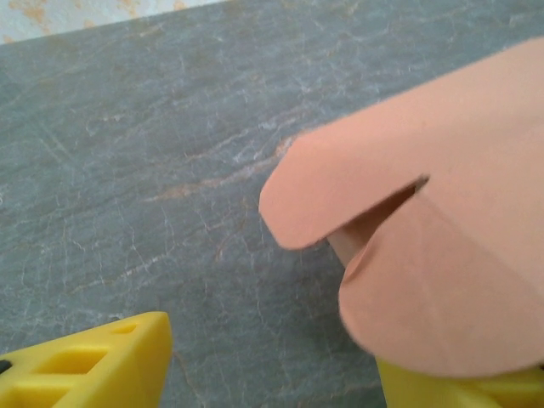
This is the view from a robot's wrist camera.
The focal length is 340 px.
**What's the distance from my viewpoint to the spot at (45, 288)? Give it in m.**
0.197 metres.

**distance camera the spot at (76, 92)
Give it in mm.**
345 millimetres.

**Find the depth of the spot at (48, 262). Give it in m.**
0.209 metres.

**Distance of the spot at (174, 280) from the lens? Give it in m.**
0.182 metres.

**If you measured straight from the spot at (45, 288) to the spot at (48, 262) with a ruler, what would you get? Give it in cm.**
2.0 centimetres.

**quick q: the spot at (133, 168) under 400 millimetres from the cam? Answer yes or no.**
Yes.

